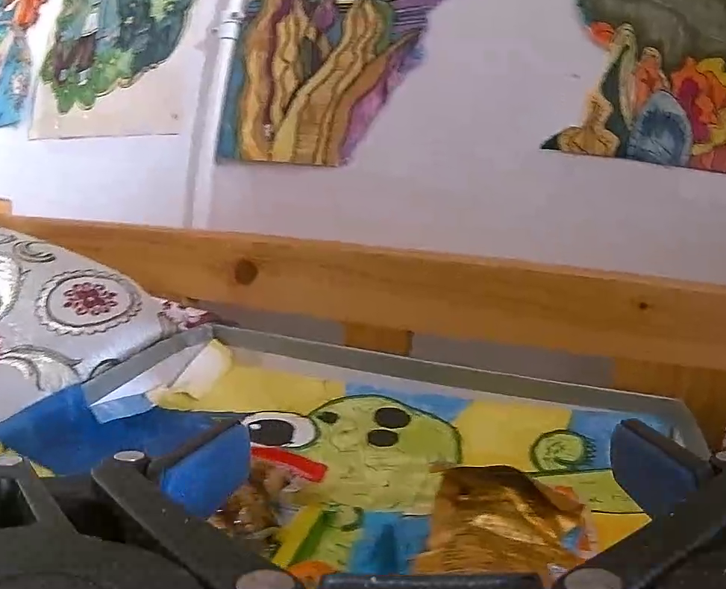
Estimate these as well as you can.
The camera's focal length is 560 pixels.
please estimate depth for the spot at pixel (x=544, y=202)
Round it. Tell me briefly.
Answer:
The spot at pixel (x=544, y=202) sits about 16 inches away.
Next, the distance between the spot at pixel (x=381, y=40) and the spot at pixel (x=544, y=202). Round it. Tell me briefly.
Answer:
The distance is about 8 inches.
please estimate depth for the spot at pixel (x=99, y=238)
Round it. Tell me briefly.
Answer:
Roughly 19 inches from the viewpoint.
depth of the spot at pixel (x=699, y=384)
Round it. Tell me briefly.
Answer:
Somewhere near 12 inches.
